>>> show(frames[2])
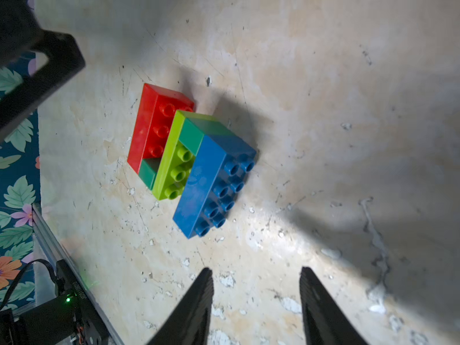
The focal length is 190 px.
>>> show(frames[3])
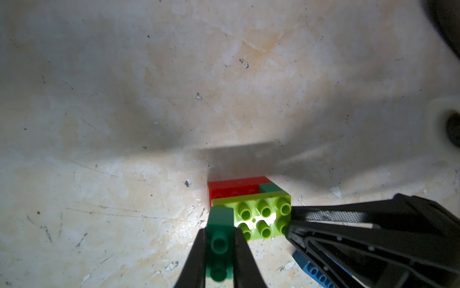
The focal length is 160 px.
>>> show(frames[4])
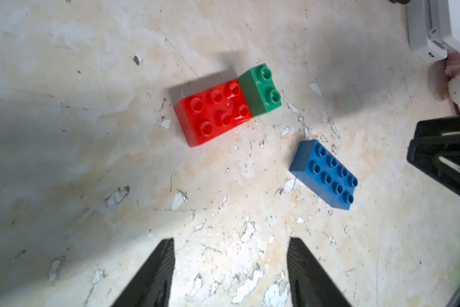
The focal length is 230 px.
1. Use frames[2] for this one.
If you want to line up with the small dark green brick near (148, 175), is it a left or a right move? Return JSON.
{"estimate": "left"}
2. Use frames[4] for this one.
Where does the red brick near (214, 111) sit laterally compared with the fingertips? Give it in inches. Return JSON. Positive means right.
{"right_in": -0.6}
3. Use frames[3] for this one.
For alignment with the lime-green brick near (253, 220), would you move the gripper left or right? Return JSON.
{"estimate": "right"}
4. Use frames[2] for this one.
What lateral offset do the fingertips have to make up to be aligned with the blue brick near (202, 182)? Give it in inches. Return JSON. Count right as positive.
{"right_in": -1.2}
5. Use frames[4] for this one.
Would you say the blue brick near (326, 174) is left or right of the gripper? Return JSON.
{"estimate": "right"}
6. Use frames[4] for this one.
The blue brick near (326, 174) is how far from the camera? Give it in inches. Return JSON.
{"estimate_in": 7.8}
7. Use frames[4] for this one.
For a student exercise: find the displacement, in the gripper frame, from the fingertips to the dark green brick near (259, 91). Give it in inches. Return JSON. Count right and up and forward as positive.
{"right_in": 0.7, "up_in": 1.2, "forward_in": 3.7}
